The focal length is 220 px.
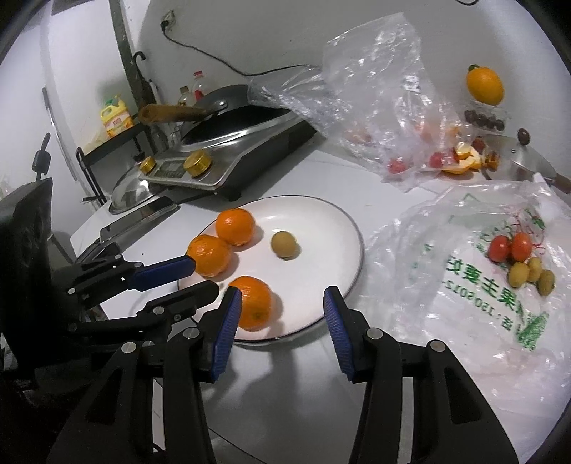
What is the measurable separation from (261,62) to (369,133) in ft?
1.659

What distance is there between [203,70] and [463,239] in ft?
3.035

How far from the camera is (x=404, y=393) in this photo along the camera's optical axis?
0.339 feet

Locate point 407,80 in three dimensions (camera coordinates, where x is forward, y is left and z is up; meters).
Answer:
(0.238, -0.195, 0.238)

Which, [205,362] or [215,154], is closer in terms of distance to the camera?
[205,362]

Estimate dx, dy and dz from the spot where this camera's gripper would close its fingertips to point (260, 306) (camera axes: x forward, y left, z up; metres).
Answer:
(0.024, 0.017, -0.017)

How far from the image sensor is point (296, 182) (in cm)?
35.2

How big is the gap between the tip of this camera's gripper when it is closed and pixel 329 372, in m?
0.072

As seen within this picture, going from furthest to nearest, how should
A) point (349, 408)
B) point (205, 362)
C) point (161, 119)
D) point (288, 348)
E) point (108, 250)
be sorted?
1. point (108, 250)
2. point (161, 119)
3. point (288, 348)
4. point (349, 408)
5. point (205, 362)

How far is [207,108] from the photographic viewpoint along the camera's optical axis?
42.7cm

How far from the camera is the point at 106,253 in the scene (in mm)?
300

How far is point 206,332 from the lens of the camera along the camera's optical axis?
3.03 inches

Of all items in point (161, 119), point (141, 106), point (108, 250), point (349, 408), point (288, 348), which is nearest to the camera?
point (349, 408)

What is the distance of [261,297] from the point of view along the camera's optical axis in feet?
0.508

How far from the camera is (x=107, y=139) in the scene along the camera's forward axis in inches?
29.04

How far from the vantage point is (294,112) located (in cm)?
37.5

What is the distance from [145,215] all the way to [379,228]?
1.250ft

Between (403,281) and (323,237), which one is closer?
(403,281)

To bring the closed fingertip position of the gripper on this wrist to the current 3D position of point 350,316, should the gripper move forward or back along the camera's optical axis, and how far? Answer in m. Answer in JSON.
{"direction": "back", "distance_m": 0.041}

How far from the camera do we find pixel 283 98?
0.378 m

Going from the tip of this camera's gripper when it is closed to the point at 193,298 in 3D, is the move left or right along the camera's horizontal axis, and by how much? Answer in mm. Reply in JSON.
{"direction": "left", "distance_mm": 59}

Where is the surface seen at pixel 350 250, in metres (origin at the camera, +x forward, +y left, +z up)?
(0.185, -0.060, -0.015)

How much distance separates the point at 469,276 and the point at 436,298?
0.049 m

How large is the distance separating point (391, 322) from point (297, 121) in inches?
14.13

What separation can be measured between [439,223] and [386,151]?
157 millimetres

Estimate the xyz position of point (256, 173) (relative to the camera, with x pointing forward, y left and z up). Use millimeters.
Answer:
(367, 45, 103)
